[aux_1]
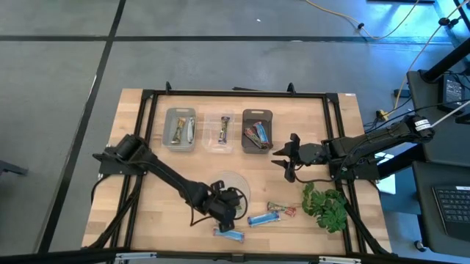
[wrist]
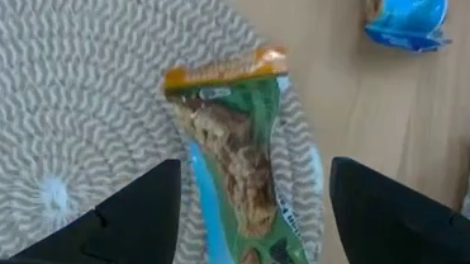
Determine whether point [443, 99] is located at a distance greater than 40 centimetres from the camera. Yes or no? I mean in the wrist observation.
No.
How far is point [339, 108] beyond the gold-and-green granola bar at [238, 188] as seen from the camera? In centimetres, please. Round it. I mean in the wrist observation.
4 centimetres.
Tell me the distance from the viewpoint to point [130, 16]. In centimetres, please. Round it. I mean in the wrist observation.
15 centimetres.
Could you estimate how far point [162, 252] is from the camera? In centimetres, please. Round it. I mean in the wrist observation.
9 centimetres.
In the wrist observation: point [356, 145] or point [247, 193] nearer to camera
Point [247, 193].
